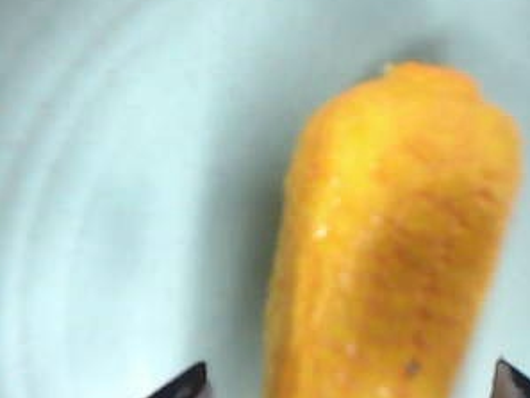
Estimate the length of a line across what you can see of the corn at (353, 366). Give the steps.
Physical size ~ 3.4 cm
Endpoints: (264, 344), (453, 392)
Apparent size = sqrt((453 - 264)**2 + (392 - 344)**2) = 195 px
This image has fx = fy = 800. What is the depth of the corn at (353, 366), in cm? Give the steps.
Depth = focal length * physical size / apparent size = 800 * 3.4 / 195 = 13.9 cm
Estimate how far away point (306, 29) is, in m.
0.163
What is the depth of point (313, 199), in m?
0.133
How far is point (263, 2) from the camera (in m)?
0.160
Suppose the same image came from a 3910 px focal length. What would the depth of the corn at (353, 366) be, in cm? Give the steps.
Depth = focal length * physical size / apparent size = 3910 * 3.4 / 195 = 68.2 cm
